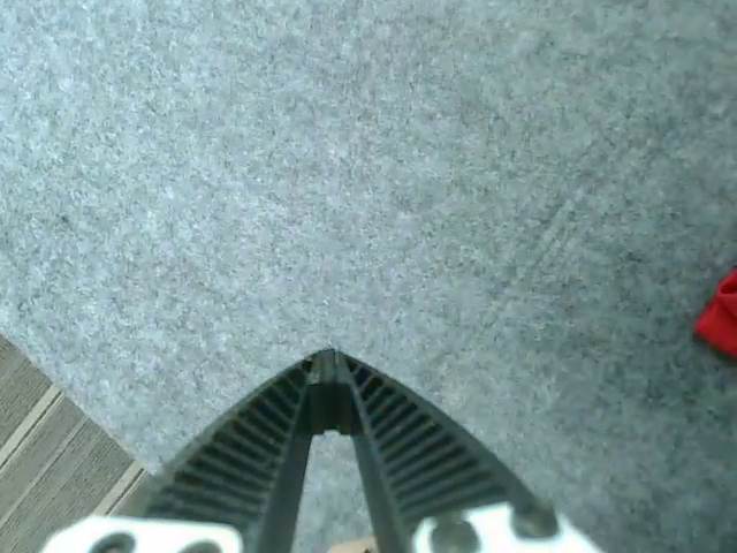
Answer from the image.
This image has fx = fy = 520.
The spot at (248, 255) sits 27.3 cm from the camera.
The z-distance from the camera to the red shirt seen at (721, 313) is 23.1 cm.
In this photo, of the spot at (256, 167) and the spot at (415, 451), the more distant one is the spot at (256, 167).
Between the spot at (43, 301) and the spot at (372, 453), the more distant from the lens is the spot at (43, 301).
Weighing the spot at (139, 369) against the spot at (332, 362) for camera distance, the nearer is the spot at (332, 362).
